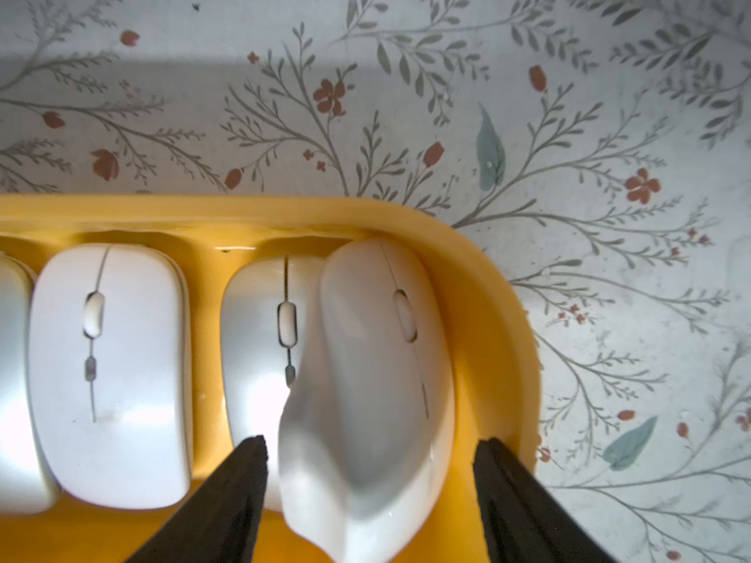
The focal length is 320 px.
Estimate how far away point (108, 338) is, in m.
0.122
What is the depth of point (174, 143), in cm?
13.4
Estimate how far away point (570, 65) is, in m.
0.132
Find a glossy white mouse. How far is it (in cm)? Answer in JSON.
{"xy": [368, 417], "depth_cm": 9.6}
